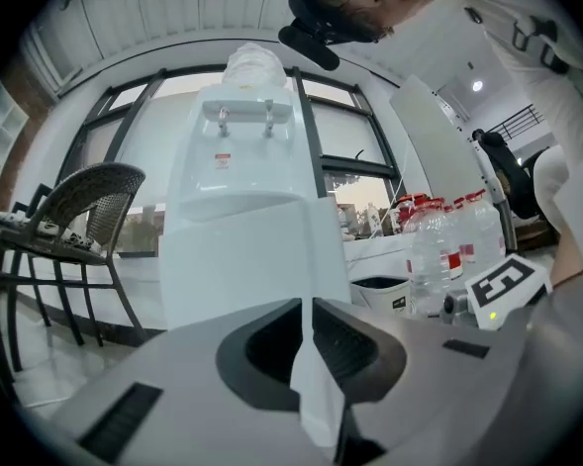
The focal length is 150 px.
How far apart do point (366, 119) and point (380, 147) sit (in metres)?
0.464

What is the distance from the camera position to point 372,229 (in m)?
0.768

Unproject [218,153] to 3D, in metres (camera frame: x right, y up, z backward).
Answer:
(-0.168, 0.177, -0.296)

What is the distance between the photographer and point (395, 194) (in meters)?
1.262

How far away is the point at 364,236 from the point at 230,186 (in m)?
0.895

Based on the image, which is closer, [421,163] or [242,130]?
[242,130]

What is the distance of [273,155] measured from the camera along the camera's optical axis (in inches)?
12.78

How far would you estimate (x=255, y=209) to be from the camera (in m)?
0.243

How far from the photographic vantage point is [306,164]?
0.309 m

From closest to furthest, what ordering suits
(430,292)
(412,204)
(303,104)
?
(430,292) → (412,204) → (303,104)

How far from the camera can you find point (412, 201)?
3.291 ft

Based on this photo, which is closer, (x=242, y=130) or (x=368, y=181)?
(x=242, y=130)

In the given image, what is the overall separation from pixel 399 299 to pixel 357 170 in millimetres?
1117

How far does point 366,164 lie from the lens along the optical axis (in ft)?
3.837

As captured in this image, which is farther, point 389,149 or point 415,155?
point 389,149

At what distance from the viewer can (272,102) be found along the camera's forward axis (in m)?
0.282

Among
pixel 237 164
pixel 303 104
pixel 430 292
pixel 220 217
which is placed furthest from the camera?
pixel 303 104

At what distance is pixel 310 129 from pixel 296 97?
2.842 ft

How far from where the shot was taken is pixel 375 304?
0.436 meters

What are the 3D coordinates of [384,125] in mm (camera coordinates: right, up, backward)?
(1020, 1207, -1238)

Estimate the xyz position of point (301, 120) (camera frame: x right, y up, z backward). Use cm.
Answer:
(2.1, 29.8, -33.3)

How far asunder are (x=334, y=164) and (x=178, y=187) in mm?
1113

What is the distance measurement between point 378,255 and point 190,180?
0.809 metres
